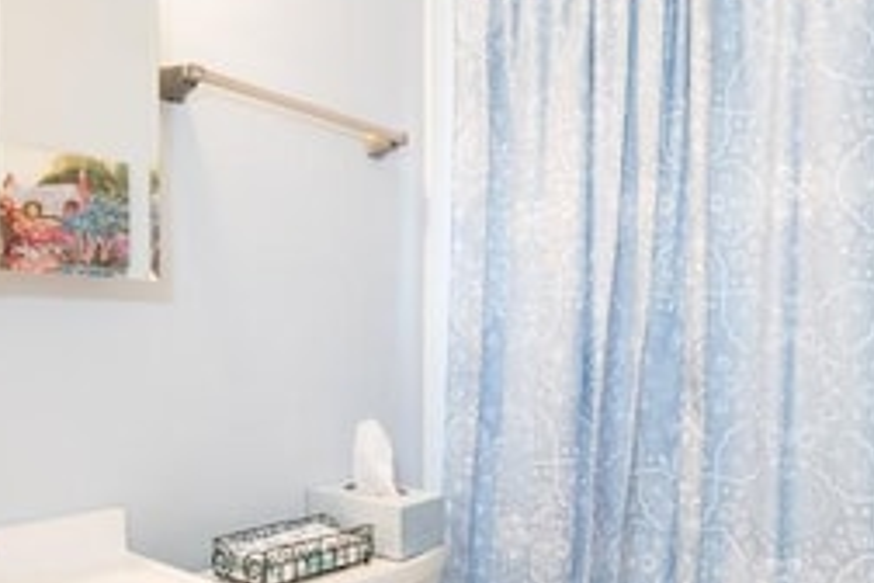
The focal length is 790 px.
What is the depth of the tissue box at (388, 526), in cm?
133.7
